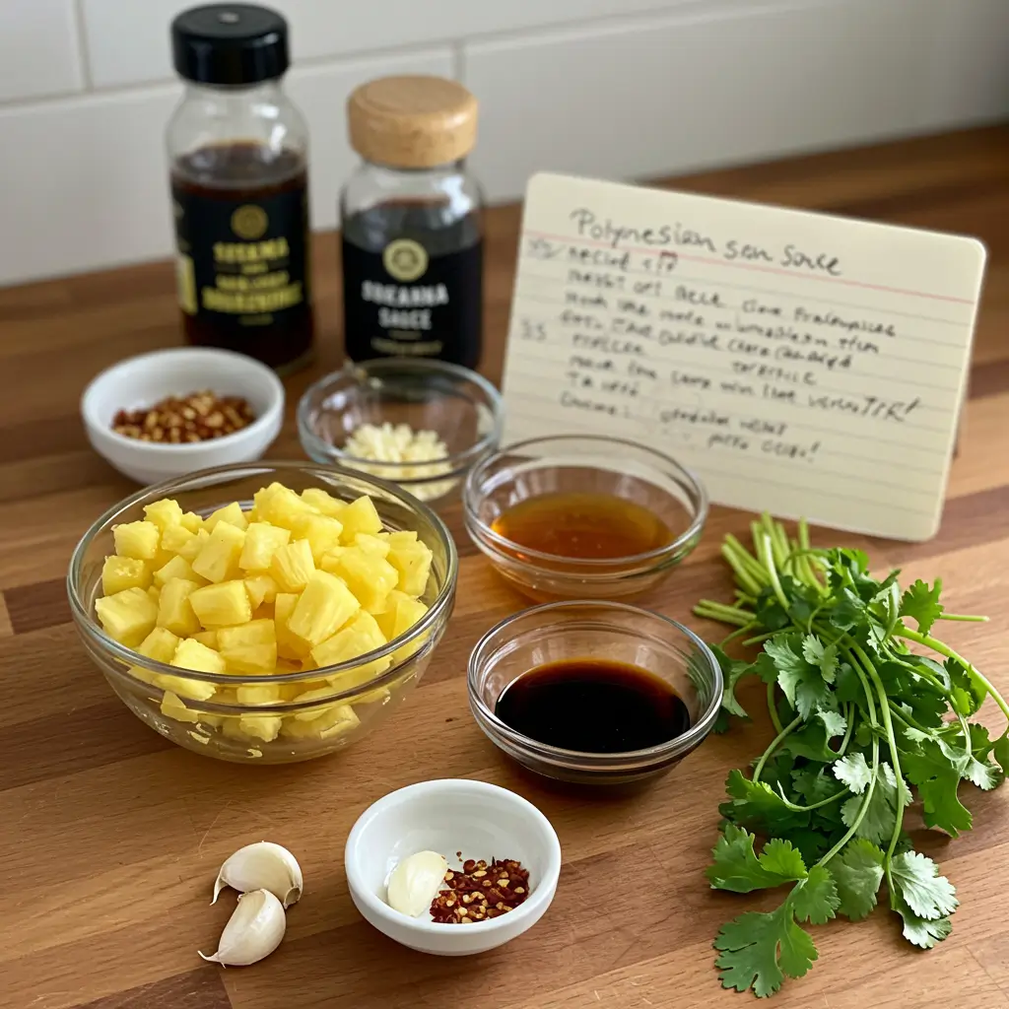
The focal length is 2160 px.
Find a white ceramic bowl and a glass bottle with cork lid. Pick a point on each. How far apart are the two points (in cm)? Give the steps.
White ceramic bowl: pixel (451, 834), depth ≈ 64.1 cm
Glass bottle with cork lid: pixel (413, 224), depth ≈ 82.3 cm
Gap in the image plane ≈ 20.5 cm
Depth gap = 82.3 - 64.1 = 18.2 cm
Straight-line distance = √(gap in the image plane² + depth gap²) = √(20.5² + 18.2²) = 27.4 cm
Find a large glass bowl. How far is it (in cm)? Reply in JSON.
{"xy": [224, 705], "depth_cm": 63.6}
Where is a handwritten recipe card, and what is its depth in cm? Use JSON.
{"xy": [746, 347], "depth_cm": 78.3}
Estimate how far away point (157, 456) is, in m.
0.778
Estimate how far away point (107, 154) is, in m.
0.922
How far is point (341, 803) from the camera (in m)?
0.666
